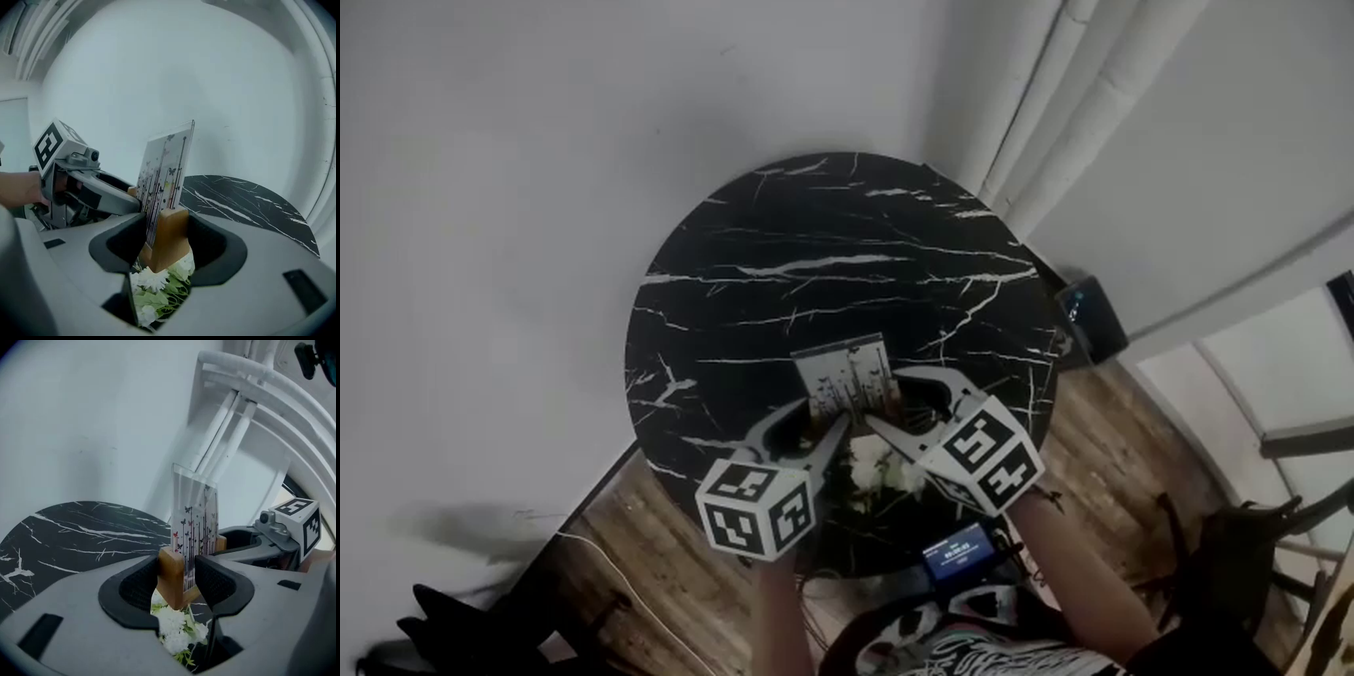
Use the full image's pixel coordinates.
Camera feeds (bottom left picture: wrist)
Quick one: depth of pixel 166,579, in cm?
9.8 centimeters
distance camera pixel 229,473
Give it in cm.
77.7 centimeters
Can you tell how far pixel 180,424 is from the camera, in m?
0.734 meters
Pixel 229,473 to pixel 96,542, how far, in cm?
103.5 centimeters
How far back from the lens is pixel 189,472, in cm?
11.2 centimeters
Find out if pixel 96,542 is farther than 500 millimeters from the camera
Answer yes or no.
No
